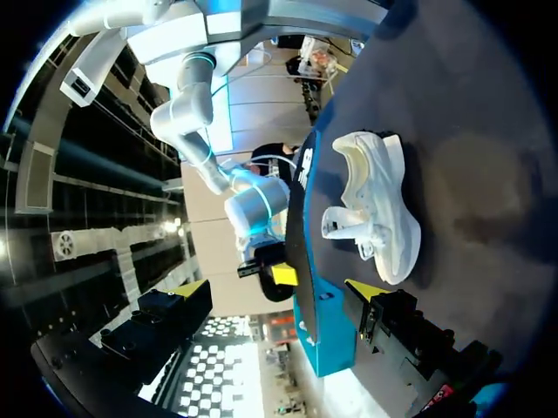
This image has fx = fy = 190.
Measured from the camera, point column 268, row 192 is 472mm away.
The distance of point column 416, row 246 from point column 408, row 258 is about 25mm.
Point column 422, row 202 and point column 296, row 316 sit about 784mm from each other.
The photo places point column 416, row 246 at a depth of 246mm.
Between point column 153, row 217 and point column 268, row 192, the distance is 6710mm.
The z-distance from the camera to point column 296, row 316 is 803mm.
